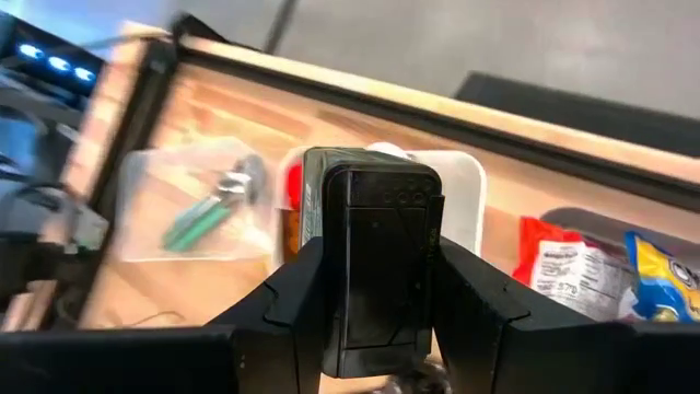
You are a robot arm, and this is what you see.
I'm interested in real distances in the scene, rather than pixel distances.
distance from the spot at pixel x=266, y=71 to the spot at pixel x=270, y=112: 5.7 cm
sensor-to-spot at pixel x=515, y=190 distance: 34.9 cm
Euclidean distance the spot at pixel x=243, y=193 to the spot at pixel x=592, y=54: 110.3 cm
